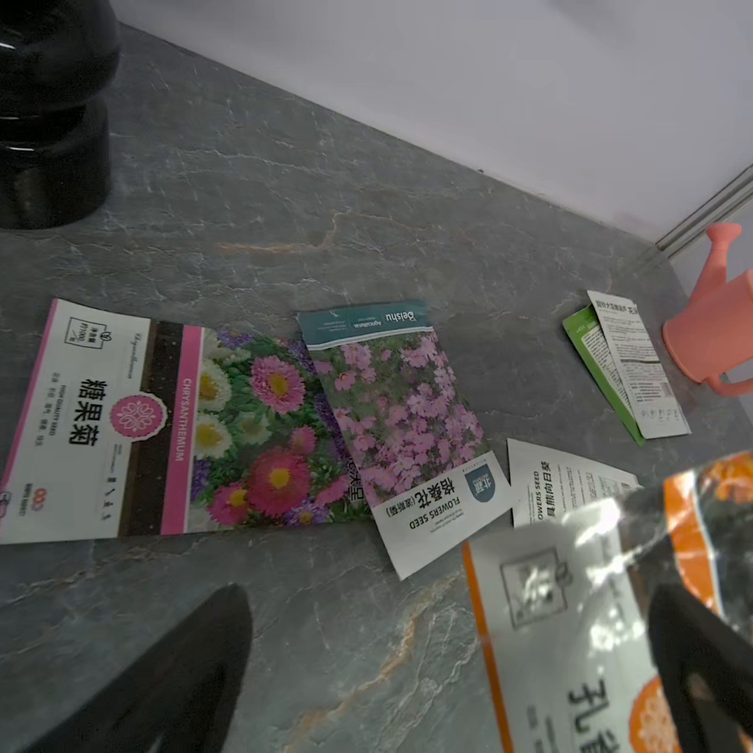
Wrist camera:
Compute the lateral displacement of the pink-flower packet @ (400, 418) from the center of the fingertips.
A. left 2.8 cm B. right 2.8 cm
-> A.
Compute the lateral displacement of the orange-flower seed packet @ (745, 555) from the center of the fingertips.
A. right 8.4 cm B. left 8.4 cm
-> A.
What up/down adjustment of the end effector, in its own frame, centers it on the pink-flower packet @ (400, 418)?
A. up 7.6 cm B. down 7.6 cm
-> B.
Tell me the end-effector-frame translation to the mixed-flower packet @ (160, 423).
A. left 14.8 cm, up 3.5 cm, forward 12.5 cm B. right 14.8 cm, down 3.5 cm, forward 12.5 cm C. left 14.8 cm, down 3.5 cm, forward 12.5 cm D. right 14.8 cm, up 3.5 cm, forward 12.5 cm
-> C.
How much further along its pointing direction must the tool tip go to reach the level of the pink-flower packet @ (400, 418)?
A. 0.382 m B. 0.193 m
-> B.
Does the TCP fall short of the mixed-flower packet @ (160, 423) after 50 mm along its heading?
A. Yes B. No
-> A.
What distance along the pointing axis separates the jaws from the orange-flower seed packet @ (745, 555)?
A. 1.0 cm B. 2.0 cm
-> B.
